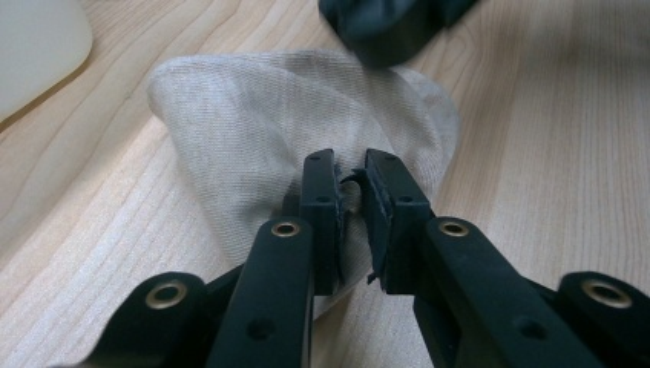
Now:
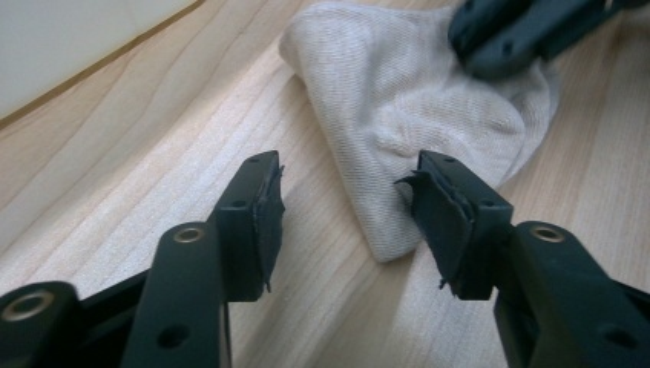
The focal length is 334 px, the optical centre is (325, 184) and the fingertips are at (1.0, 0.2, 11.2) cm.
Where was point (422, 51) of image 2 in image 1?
[299, 99]
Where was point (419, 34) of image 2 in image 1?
[294, 81]
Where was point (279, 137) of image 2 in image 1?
[168, 211]
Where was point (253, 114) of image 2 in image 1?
[139, 189]
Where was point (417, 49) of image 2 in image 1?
[294, 99]
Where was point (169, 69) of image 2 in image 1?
[44, 151]
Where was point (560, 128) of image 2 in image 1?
[472, 133]
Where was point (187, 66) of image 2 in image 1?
[66, 145]
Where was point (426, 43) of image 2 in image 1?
[304, 90]
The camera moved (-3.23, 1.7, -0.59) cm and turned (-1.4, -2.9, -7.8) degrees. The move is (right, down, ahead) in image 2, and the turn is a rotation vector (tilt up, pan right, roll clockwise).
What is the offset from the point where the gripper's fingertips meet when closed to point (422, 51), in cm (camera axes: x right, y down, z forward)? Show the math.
In image 1: (299, 99)
Lens distortion: small
Without the rotation = (299, 99) rotated by (1.4, 2.9, 7.8) degrees = (328, 89)
Disparity in x = 328 - 422 = -94 px
Pixels from centre = 328 - 325 = 3 px
Depth = (focal length * move right - pixels from centre * move ahead) / disparity = (334 * (-3.23) - 3 * (-0.59)) / (-94) = (-1078.82 - (-1.77)) / (-94) = -1077.05 / (-94) = 11.5 cm
Right of the camera = (x - centre x) * depth / focal length = (422 - 325) * 11.5 / 334 = 3.3 cm
Down from the camera = (y - centre y) * depth / focal length = (51 - 184) * 11.5 / 334 = -4.6 cm
Offset = (right, down, depth) - fingertips = (3.3, -4.6, 11.5) - (1.0, 0.2, 11.2) = (2.3, -4.8, 0.3) cm
Between the fingers? no
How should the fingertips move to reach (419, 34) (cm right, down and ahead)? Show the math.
In image 1: (294, 81)
Lens distortion: small
Without the rotation = (294, 81) rotated by (1.4, 2.9, 7.8) degrees = (326, 70)
Disparity in x = 326 - 419 = -93 px
Pixels from centre = 326 - 325 = 1 px
Depth = (focal length * move right - pixels from centre * move ahead) / disparity = (334 * (-3.23) - 1 * (-0.59)) / (-93) = (-1078.82 - (-0.59)) / (-93) = -1078.23 / (-93) = 11.6 cm
Right of the camera = (x - centre x) * depth / focal length = (419 - 325) * 11.6 / 334 = 3.3 cm
Down from the camera = (y - centre y) * depth / focal length = (34 - 184) * 11.6 / 334 = -5.2 cm
Offset = (right, down, depth) - fingertips = (3.3, -5.2, 11.6) - (1.0, 0.2, 11.2) = (2.3, -5.4, 0.4) cm
Between the fingers? no
